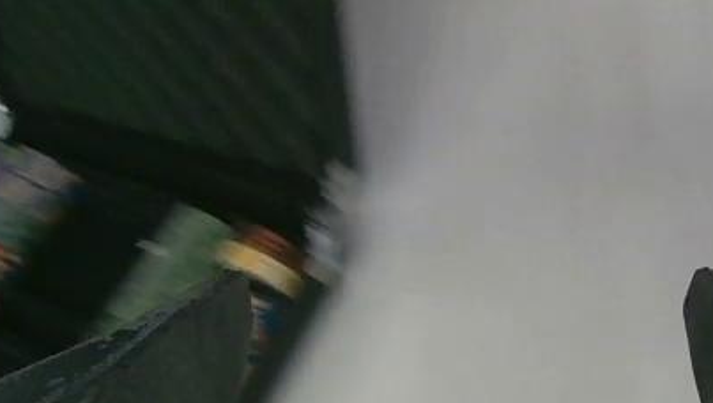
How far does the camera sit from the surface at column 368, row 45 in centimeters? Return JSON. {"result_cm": 50.4}
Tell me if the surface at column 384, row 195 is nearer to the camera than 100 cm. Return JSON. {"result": true}
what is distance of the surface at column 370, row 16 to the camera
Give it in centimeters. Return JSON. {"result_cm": 51.9}
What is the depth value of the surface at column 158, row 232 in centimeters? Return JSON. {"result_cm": 45.9}
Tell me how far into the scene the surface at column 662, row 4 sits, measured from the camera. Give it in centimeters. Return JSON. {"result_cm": 42.7}
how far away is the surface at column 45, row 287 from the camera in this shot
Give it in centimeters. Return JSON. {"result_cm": 47.1}
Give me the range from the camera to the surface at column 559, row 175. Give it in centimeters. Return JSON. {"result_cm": 39.2}
